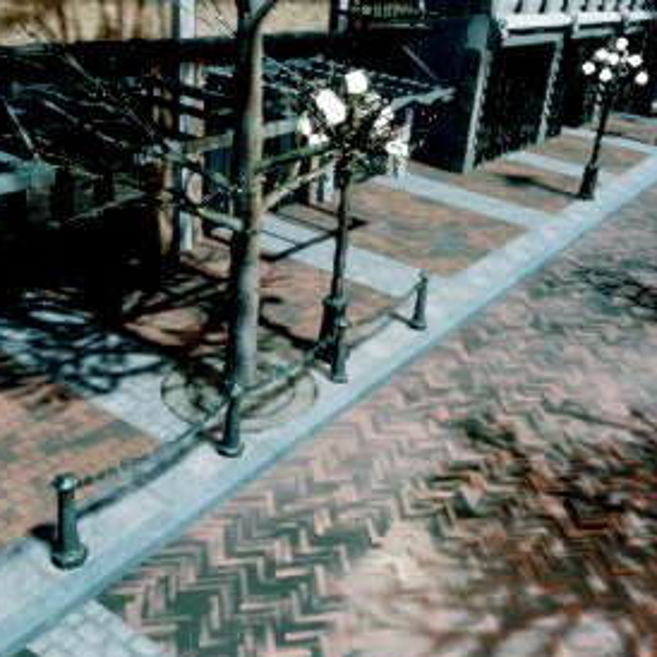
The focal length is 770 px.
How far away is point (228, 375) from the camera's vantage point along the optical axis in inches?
360

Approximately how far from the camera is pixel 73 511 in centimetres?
663

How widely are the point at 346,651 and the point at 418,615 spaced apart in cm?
75

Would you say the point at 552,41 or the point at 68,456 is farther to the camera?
the point at 552,41

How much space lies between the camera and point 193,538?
291 inches

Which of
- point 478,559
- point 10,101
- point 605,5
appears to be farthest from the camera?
point 605,5

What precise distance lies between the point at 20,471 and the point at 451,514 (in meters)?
4.34

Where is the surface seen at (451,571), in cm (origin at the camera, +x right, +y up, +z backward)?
(119, -228, -720)

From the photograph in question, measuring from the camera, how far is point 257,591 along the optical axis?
6.87 metres

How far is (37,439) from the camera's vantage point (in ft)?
27.4

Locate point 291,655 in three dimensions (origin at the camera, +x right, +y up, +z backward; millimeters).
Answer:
(-266, -2628, -6295)

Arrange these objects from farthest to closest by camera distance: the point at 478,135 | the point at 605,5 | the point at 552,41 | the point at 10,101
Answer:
1. the point at 605,5
2. the point at 552,41
3. the point at 478,135
4. the point at 10,101

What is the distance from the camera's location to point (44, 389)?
9185 mm

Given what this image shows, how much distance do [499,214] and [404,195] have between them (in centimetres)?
219

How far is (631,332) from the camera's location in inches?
474

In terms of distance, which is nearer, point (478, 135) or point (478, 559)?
point (478, 559)

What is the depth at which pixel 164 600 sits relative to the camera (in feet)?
22.1

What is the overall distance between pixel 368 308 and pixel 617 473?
4555 millimetres

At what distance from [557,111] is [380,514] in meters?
19.0

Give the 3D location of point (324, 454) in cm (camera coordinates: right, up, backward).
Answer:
(0, -140, -866)

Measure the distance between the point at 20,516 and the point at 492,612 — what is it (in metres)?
4.38

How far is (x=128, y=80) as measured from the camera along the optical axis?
1111cm
